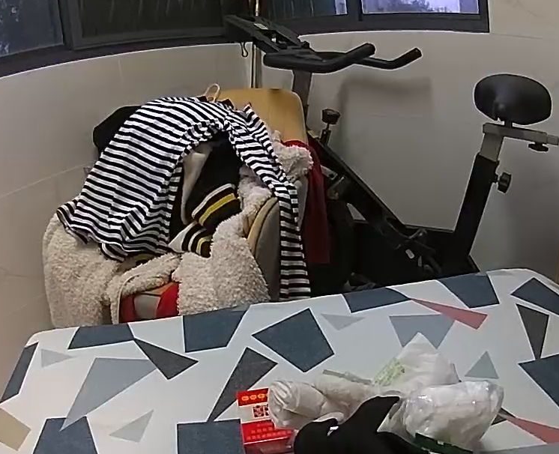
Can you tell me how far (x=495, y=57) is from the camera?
124.3cm

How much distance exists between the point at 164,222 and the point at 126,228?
3.50 inches

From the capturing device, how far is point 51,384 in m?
0.58

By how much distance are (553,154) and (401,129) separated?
0.51 meters

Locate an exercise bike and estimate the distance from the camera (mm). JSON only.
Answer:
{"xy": [476, 193], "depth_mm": 1152}

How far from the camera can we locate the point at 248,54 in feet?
5.65

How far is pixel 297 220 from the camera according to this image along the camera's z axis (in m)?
1.00

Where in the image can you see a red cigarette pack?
[261, 422]

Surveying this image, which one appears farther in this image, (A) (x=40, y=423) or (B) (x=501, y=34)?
(B) (x=501, y=34)

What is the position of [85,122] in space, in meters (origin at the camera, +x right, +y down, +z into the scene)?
(-0.532, -0.316, 1.203)

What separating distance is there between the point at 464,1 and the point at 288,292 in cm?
116.9

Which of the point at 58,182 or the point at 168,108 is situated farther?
the point at 58,182

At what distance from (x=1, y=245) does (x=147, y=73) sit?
2.262 feet

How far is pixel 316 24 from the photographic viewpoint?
170.5 centimetres

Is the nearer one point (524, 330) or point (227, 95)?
point (524, 330)

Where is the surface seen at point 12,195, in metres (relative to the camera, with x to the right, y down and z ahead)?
(-0.671, -0.112, 1.038)

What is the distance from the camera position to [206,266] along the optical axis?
918 mm

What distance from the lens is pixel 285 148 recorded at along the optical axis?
1.08m

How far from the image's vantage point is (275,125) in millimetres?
1169
